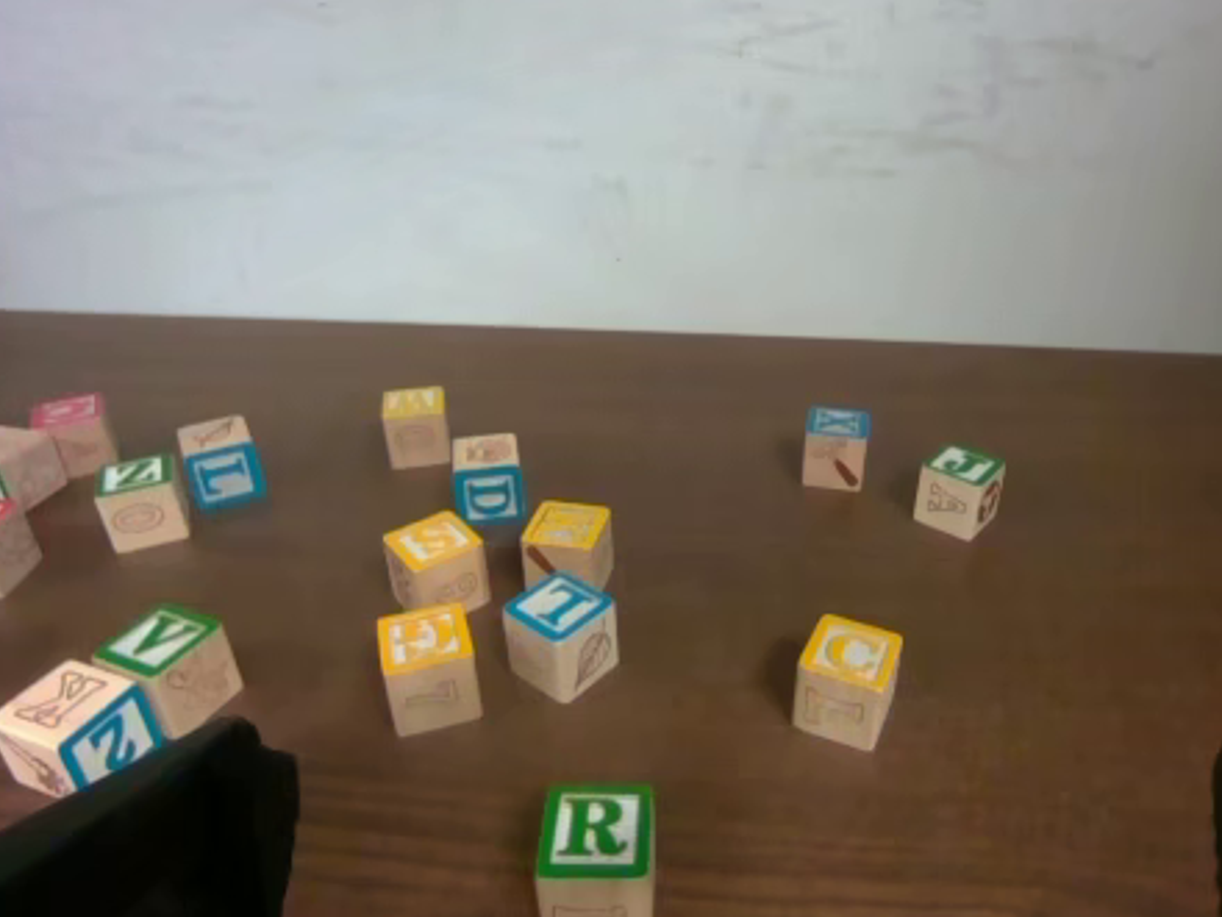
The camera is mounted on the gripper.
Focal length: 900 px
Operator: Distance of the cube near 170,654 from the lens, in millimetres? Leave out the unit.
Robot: 304
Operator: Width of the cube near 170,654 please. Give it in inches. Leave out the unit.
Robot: 1.6
